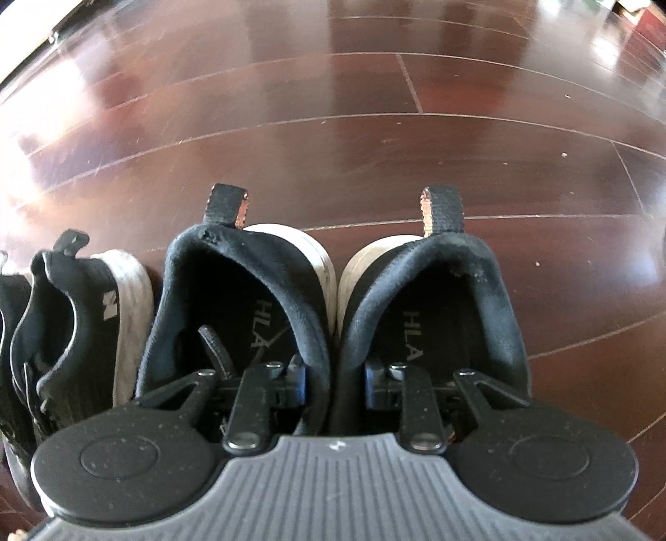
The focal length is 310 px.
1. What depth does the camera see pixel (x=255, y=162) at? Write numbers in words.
Thirty-one centimetres
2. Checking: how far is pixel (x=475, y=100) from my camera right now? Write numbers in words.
Thirty-two centimetres
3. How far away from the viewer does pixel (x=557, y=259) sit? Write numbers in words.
Twenty-six centimetres
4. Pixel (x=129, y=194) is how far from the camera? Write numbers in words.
Thirty-one centimetres
